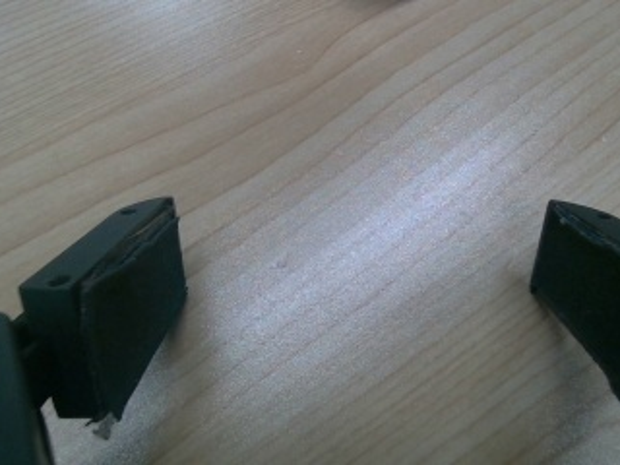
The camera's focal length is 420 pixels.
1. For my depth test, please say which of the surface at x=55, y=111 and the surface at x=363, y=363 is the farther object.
The surface at x=55, y=111.
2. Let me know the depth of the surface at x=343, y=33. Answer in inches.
5.3 inches.
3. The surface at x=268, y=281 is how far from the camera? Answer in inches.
4.1 inches.
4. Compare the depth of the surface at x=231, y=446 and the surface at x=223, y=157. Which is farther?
The surface at x=223, y=157.
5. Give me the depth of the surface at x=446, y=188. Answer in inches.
4.4 inches.
